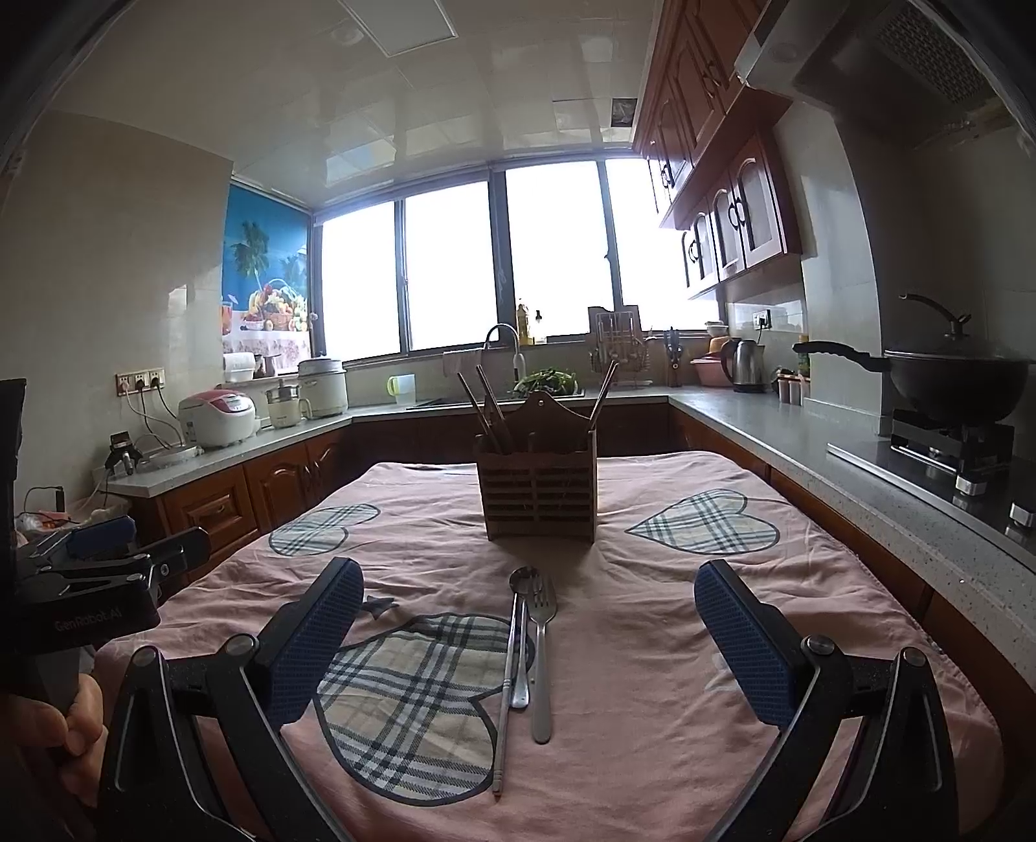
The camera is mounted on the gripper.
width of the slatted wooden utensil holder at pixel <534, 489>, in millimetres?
150
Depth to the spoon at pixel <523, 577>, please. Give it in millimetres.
392
